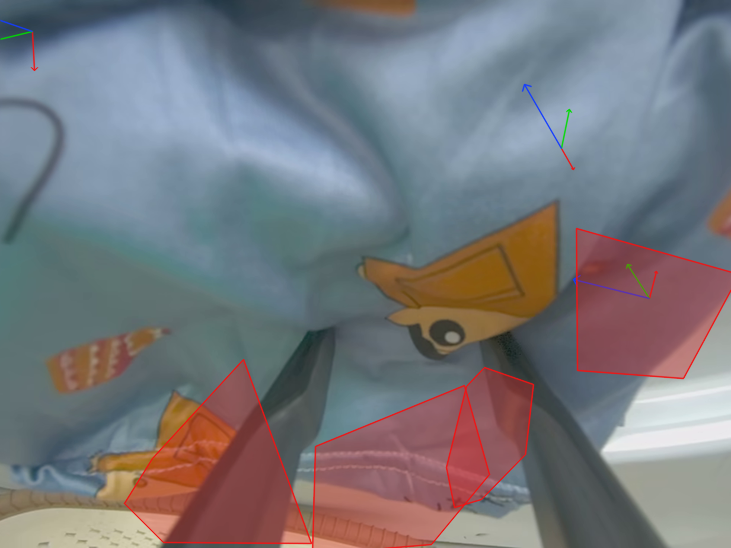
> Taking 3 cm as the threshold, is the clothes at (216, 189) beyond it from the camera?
Yep.
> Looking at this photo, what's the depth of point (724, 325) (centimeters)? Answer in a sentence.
The depth is 8.8 cm.
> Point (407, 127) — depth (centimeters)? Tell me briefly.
Roughly 5.8 cm.
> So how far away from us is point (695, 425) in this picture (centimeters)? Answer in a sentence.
I'd estimate 10.4 cm.
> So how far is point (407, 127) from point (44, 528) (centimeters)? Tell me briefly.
Approximately 25.4 cm.
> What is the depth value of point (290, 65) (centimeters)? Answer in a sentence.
Point (290, 65) sits about 6.1 cm away.
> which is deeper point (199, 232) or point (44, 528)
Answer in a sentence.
That's point (44, 528).
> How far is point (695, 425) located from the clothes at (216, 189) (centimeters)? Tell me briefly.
Approximately 14.4 cm.
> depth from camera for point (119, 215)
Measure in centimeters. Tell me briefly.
Maybe 6.7 cm.
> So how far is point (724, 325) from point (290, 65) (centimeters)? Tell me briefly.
11.9 cm or so.
